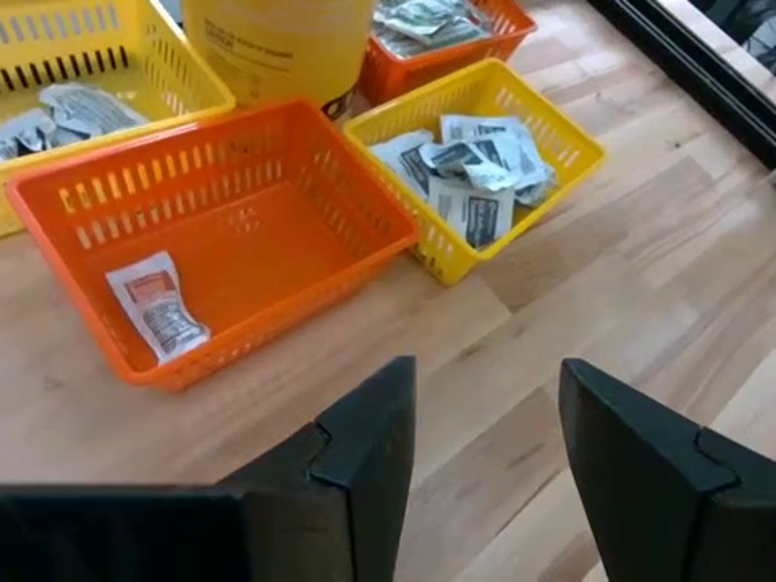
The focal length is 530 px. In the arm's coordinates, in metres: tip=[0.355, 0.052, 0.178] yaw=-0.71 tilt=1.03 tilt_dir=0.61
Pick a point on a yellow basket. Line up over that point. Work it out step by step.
Yellow basket: pixel (2, 47)
Going straight down, the gripper lands at: (320, 542)
Error right in the picture ≈ -0.213 m
Error up in the picture ≈ 0.228 m
Picture right, in the arm's axes = (cos(yaw), sin(yaw)) = (cos(-0.71), sin(-0.71)) = (0.758, -0.652)
Picture up, in the arm's axes = (-sin(yaw), cos(yaw)) = (0.652, 0.758)
Move = error right * picture right + error up * picture up = -0.213 * (0.758, -0.652) + 0.228 * (0.652, 0.758) = (-0.013, 0.312) m
Target = tip + move = (0.355, 0.052) + (-0.013, 0.312) = (0.342, 0.364) m
Length of the move = sqrt((-0.013)^2 + 0.312^2) = 0.312 m
Already lined up (within 0.02 m)? 0.312 >= 0.02, so no
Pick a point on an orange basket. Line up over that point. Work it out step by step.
Orange basket: pixel (243, 191)
Going straight down, the gripper lands at: (320, 542)
Error right in the picture ≈ -0.075 m
Error up in the picture ≈ 0.187 m
Picture right, in the arm's axes = (cos(yaw), sin(yaw)) = (cos(-0.71), sin(-0.71)) = (0.758, -0.652)
Picture up, in the arm's axes = (-sin(yaw), cos(yaw)) = (0.652, 0.758)
Move = error right * picture right + error up * picture up = -0.075 * (0.758, -0.652) + 0.187 * (0.652, 0.758) = (0.065, 0.191) m
Target = tip + move = (0.355, 0.052) + (0.065, 0.191) = (0.420, 0.243) m
Length of the move = sqrt(0.065^2 + 0.191^2) = 0.202 m
Already lined up (within 0.02 m)? 0.202 >= 0.02, so no
